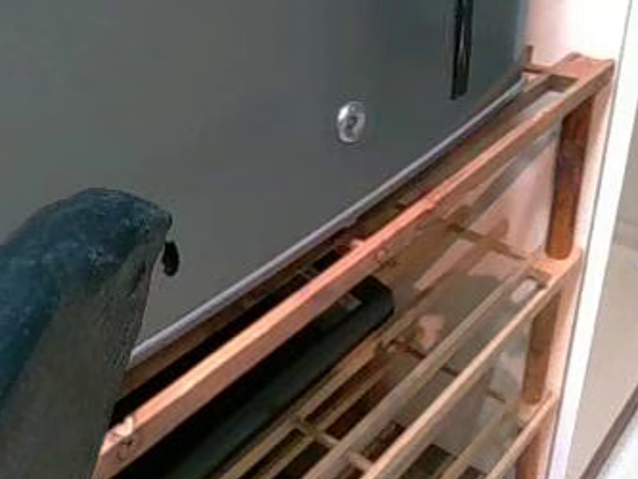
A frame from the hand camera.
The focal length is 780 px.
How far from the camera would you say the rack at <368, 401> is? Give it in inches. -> 23.1
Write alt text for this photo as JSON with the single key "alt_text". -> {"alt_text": "A grey object with a round silver lock-like fitting rests on top of a slatted wooden rack beside a pale wall."}
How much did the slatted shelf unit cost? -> Can't tell from the photo.
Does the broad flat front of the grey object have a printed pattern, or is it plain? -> It is plain, with no printed pattern on it.
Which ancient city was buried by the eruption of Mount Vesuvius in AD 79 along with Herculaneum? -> Pompeii was buried by that eruption.
